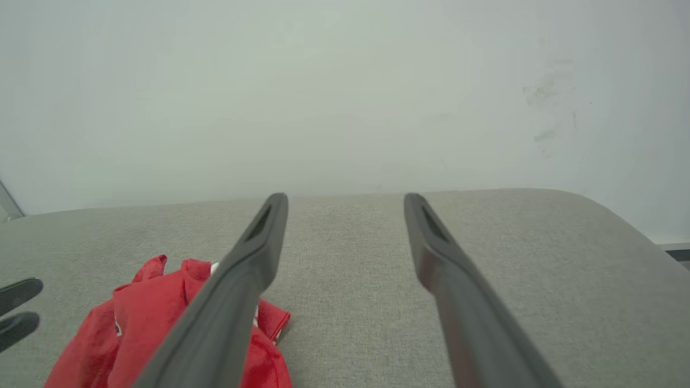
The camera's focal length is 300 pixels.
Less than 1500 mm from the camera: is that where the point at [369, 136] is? yes
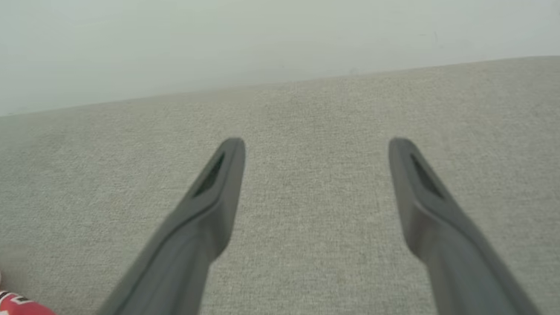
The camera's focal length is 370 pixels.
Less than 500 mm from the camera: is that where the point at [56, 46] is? no
